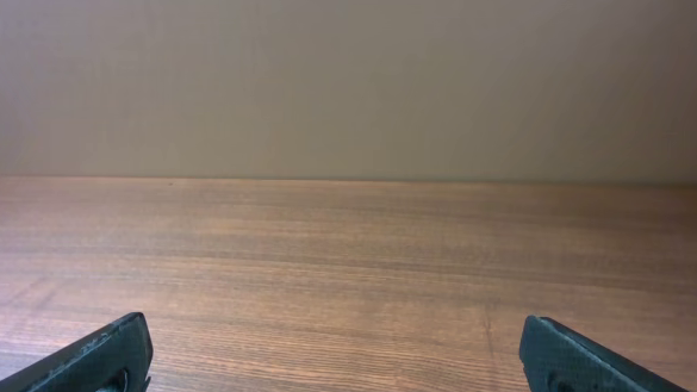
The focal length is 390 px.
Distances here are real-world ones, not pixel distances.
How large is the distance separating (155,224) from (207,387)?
0.30 metres

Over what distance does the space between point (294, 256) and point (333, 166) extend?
0.22 meters

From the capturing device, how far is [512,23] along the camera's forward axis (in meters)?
0.49

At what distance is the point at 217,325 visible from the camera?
0.35 meters

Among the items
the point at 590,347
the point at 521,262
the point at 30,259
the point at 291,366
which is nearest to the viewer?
the point at 590,347

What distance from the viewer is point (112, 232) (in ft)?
1.69

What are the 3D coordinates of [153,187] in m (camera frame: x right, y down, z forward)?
(-0.326, -0.014, 0.638)

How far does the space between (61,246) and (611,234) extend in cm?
68.5

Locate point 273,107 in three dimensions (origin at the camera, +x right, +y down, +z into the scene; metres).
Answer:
(-0.115, -0.135, 0.590)

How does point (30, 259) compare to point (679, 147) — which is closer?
point (30, 259)

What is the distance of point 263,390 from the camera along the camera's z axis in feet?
0.96

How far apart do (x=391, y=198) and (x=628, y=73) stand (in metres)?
0.35

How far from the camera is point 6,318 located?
37.3 cm

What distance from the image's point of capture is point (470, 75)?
0.53 meters

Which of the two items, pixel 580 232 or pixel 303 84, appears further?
pixel 303 84

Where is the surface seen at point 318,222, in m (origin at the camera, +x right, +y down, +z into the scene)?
(-0.040, 0.035, 0.517)

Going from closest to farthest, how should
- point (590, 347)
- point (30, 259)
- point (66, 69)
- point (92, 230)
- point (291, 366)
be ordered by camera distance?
1. point (590, 347)
2. point (291, 366)
3. point (30, 259)
4. point (92, 230)
5. point (66, 69)

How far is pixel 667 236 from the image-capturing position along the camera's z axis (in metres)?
0.45

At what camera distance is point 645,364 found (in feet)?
0.98

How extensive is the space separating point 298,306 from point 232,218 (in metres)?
0.21

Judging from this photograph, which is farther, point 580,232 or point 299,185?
point 299,185

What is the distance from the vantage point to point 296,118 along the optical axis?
59.3 cm

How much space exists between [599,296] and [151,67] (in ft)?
2.13
